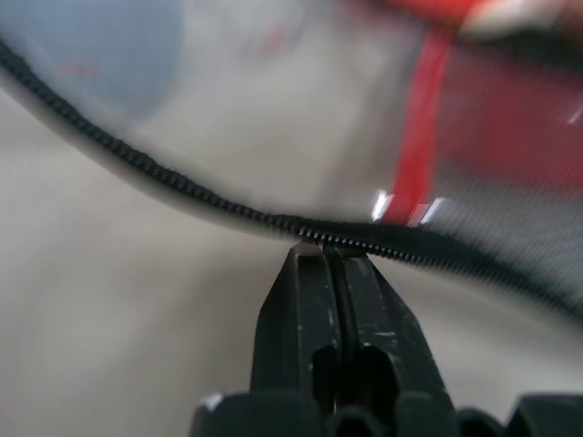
What's the range from the camera to the surface at (344, 298)? Measure in centimeters. Answer in JSON. Answer: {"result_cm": 6.8}
Depth comparison between the surface at (314, 271) and the surface at (356, 144): which is farther? Answer in JSON. Answer: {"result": "surface at (356, 144)"}
The surface at (327, 227) from the surface at (314, 271), distance? Measure in centimeters. Answer in JSON. Answer: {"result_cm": 1.4}
Depth of the surface at (540, 416) from the viewer? Measure in centimeters. Answer in JSON. Answer: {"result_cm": 4.9}
depth of the surface at (323, 284)
Measure in centimeters. Answer in JSON. Answer: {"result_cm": 6.9}
